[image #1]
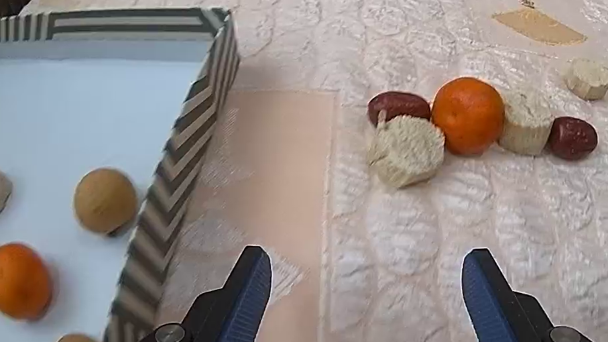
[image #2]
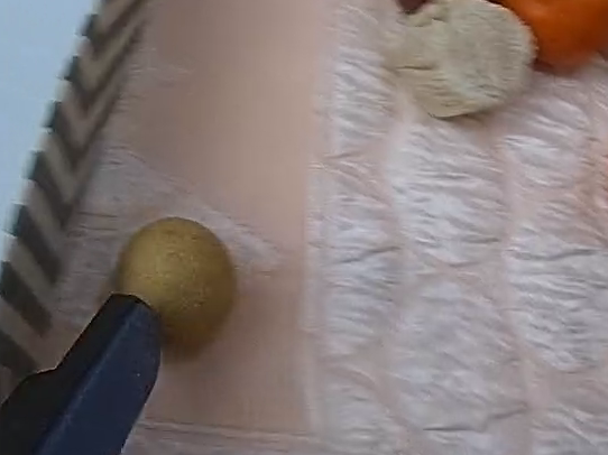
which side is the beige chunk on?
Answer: Right.
